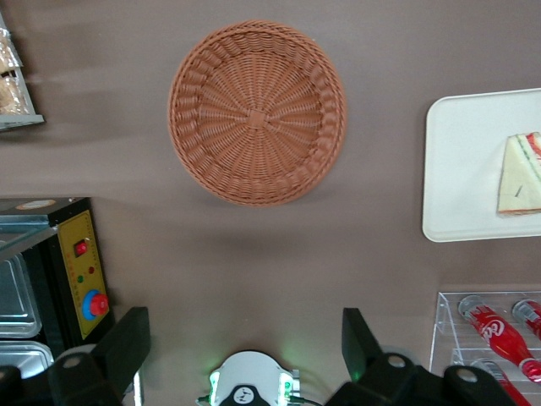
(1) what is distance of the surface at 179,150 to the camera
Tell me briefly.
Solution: It's roughly 55.8 centimeters from the lens.
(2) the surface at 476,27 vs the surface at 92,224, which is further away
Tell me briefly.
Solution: The surface at 92,224 is further away.
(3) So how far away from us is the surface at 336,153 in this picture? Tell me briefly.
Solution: Depth: 54.2 centimeters.
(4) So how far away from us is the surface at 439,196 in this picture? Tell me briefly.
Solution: About 61.0 centimeters.
